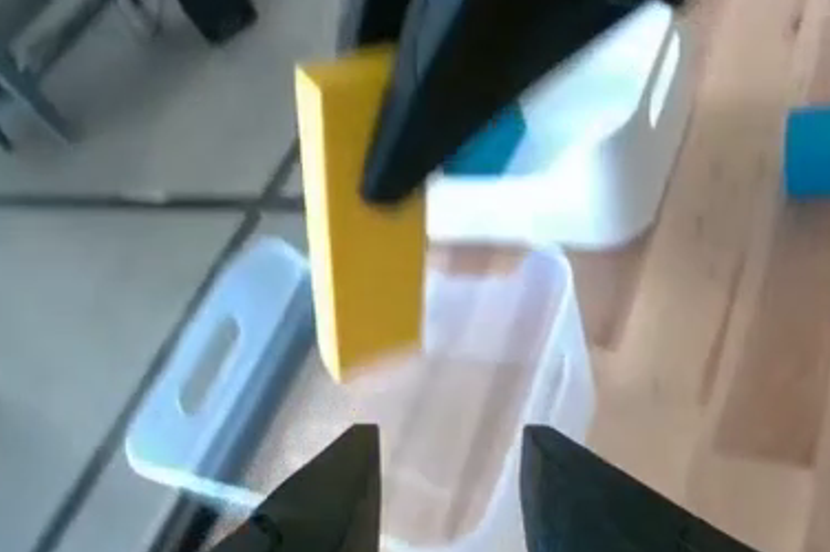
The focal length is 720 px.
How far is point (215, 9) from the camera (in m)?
3.039
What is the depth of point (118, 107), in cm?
323.4
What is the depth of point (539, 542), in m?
0.094
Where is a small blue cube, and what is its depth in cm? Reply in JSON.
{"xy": [824, 124], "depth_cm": 33.4}
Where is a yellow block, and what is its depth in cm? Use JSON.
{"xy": [363, 239], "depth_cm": 18.7}
